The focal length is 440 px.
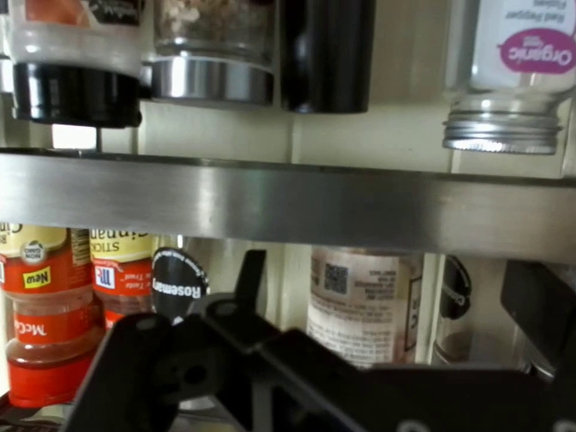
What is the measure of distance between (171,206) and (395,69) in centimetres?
13.5

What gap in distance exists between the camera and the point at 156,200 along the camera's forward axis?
15.2cm

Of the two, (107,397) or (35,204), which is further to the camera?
(35,204)

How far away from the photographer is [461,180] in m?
0.141

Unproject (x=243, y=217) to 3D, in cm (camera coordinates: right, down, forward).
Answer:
(-1.5, 0.1, 15.0)

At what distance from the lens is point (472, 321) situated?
0.194 metres

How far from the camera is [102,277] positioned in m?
0.202

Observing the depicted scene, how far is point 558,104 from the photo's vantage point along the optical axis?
6.21 inches

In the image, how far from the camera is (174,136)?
23.7 centimetres

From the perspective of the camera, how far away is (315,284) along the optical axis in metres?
0.165

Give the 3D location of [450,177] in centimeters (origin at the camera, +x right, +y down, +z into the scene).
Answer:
(5.4, -1.3, 14.6)

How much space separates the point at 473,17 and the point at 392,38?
0.064 metres

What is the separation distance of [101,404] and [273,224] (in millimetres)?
79

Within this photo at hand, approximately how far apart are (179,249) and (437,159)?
0.137 meters

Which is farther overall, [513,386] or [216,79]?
[216,79]

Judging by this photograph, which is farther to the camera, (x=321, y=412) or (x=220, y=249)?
(x=220, y=249)

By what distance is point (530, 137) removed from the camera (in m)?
0.156

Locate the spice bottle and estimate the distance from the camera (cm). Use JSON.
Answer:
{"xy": [360, 312], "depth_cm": 15.5}
